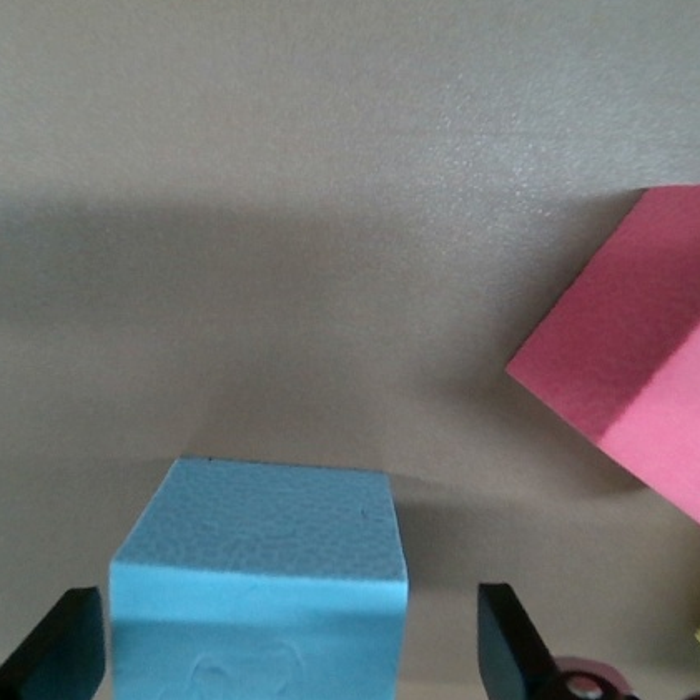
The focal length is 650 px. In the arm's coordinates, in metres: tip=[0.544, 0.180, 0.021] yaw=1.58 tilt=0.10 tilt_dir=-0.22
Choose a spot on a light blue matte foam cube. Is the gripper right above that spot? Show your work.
Light blue matte foam cube: at (260, 572)
Where the gripper would land: (290, 597)
Offset right in the image ~ -0.003 m
Offset up in the image ~ 0.025 m
Image right, in the arm's axes = (cos(yaw), sin(yaw)) = (cos(1.58), sin(1.58)) = (-0.009, 1.000)
Image up, in the arm's axes = (-sin(yaw), cos(yaw)) = (-1.000, -0.009)
Move = offset right * image right + offset up * image up = -0.003 * (-0.009, 1.000) + 0.025 * (-1.000, -0.009) = (-0.025, -0.003) m
Goal = tip + move = (0.544, 0.180) + (-0.025, -0.003) = (0.519, 0.177) m
Distance to move = sqrt((-0.025)**2 + (-0.003)**2) = 0.025 m
Lined up (within 0.02 m)? 0.025 >= 0.02, so no
